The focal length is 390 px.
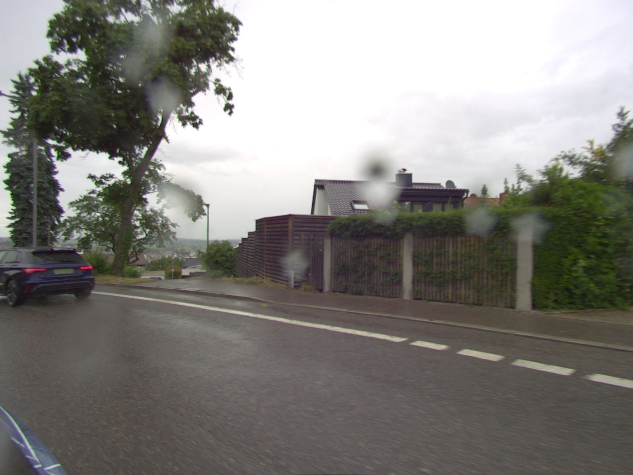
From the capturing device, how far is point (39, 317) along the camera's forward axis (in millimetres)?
8261

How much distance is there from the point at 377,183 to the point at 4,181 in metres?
26.3

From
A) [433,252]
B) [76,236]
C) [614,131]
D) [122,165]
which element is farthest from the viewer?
[76,236]

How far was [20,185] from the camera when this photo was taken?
1127 inches

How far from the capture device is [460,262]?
804 cm

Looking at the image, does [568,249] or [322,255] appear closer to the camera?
[568,249]

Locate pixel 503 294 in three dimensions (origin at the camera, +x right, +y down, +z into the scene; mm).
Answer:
(3626, 1073, 7503)

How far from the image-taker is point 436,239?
9.01 meters

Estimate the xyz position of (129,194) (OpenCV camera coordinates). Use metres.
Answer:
(-7.57, -1.72, 16.42)

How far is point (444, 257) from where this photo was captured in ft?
27.5

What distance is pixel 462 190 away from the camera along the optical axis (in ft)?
71.2

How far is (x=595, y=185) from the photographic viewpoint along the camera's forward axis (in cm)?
752

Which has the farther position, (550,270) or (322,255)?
(322,255)

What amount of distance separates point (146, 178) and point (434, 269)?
1478 cm

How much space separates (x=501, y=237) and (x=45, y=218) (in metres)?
32.7

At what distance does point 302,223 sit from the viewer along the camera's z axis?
11.4m

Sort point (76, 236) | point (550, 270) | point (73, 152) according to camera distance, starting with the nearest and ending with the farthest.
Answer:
point (550, 270) < point (73, 152) < point (76, 236)

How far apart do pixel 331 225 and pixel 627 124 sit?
7368 mm

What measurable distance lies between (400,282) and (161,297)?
21.0ft

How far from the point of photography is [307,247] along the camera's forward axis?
37.0ft

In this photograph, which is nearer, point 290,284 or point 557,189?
point 557,189

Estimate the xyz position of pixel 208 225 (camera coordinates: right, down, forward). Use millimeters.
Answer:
(-5599, -593, 20849)

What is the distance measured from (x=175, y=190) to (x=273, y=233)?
8.14 metres
